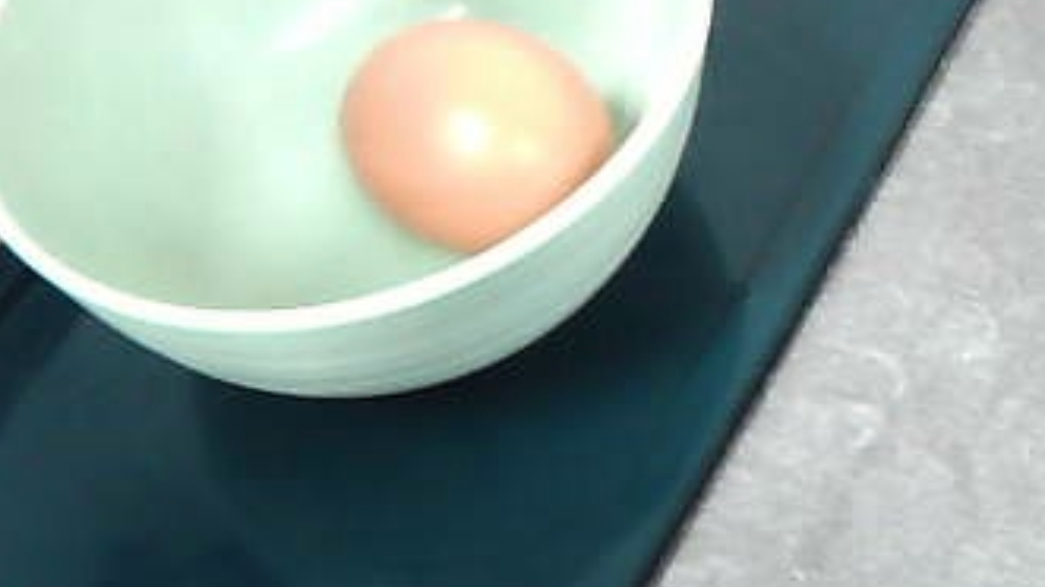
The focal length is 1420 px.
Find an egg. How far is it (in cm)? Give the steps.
Location: (468, 124)
Edge pixels: (385, 209), (548, 46)
Span in pixels = √((548 − 385)² + (209 − 46)²) = 231 px
Actual span ≈ 4.4 cm
Depth = focal length × actual span / span in pixels = 1420 × 4.4 / 231 = 27.0 cm
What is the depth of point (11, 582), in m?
0.272
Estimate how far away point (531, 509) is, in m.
0.264
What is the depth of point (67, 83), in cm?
26.7
